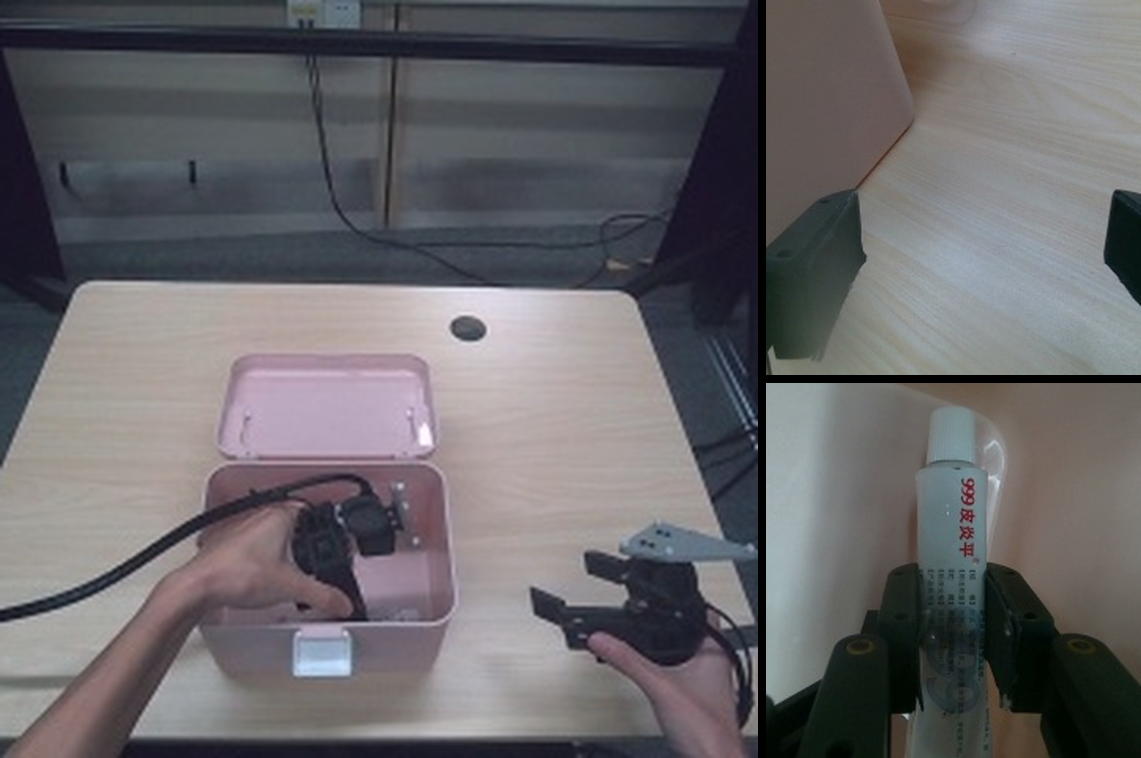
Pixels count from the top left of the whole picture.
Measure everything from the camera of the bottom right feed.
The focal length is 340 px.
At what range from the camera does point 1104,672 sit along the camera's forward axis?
67 millimetres

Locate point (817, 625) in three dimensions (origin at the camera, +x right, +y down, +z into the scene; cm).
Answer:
(-5.2, 2.1, 12.6)

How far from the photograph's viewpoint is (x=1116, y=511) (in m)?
0.104

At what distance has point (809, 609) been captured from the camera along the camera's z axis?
4.89 inches

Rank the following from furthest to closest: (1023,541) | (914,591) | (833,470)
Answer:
(1023,541) > (833,470) > (914,591)

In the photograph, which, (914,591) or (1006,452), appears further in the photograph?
(1006,452)

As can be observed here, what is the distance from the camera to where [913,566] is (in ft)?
0.347

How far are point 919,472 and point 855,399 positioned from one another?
4.6 cm

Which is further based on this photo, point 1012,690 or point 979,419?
point 979,419

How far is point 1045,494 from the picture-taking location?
0.434 feet

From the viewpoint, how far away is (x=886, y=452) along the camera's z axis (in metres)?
0.129

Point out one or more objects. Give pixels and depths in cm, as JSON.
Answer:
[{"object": "white tube", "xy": [951, 530], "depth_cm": 9.8}]

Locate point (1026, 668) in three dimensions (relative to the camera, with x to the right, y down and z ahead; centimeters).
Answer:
(1.6, 2.2, 7.9)

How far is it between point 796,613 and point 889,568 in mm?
39

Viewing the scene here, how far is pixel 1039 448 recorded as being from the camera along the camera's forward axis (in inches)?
5.23

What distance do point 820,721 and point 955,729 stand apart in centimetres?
5.3

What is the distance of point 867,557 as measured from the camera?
5.18 inches

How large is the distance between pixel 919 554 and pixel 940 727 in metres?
0.050
